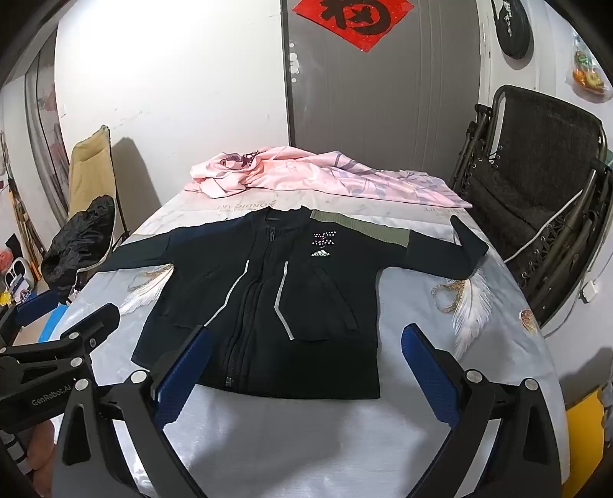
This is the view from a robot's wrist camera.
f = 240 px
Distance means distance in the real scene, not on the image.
What's the spatial distance between pixel (152, 292) and pixel (338, 305)? Tell me briefly.
=> Estimated: 358 millimeters.
I'd like the distance from the camera to pixel (117, 283). Answer in a sentence.
=> That's 417 millimeters.
Compute the depth of pixel (467, 205) in camera coordinates. Answer in a sentence.
=> It's 594 millimeters away.
